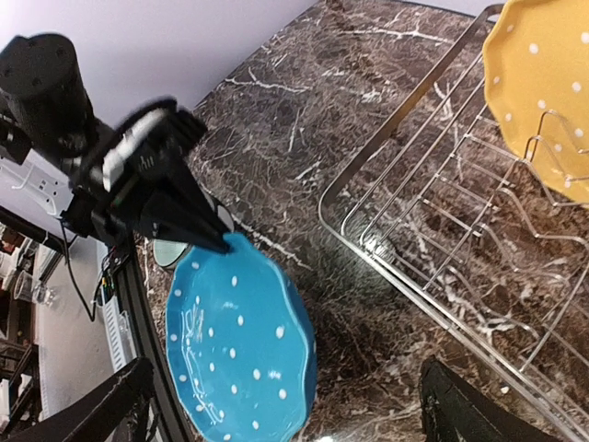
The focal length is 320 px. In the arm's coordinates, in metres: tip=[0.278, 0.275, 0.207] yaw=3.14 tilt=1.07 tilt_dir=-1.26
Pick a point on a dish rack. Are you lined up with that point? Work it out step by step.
Dish rack: at (453, 216)
Where the gripper would land if it went straight down: (398, 381)
Gap right in the picture ~ 0.077 m
Gap up in the picture ~ 0.146 m
Picture right, in the arm's axes = (cos(yaw), sin(yaw)) = (cos(3.14), sin(3.14)) = (-1.000, 0.002)
Picture up, in the arm's axes = (-sin(yaw), cos(yaw)) = (-0.002, -1.000)
Move = gap right * picture right + gap up * picture up = 0.077 * (-1.000, 0.002) + 0.146 * (-0.002, -1.000) = (-0.077, -0.146) m
New position = tip + move = (0.278, 0.275) + (-0.077, -0.146) = (0.201, 0.129) m
Length of the move = sqrt((-0.077)**2 + (-0.146)**2) = 0.165 m
Lined up (within 0.02 m)? 0.165 >= 0.02, so no
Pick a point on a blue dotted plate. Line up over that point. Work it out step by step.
Blue dotted plate: at (240, 341)
Where the gripper would land if it went straight down: (398, 381)
Gap right in the picture ~ -0.108 m
Gap up in the picture ~ 0.039 m
Picture right, in the arm's axes = (cos(yaw), sin(yaw)) = (cos(3.14), sin(3.14)) = (-1.000, 0.002)
Picture up, in the arm's axes = (-sin(yaw), cos(yaw)) = (-0.002, -1.000)
Move = gap right * picture right + gap up * picture up = -0.108 * (-1.000, 0.002) + 0.039 * (-0.002, -1.000) = (0.108, -0.039) m
New position = tip + move = (0.278, 0.275) + (0.108, -0.039) = (0.386, 0.236) m
Length of the move = sqrt(0.108**2 + (-0.039)**2) = 0.115 m
Lined up before the move (within 0.02 m)? 0.115 >= 0.02, so no
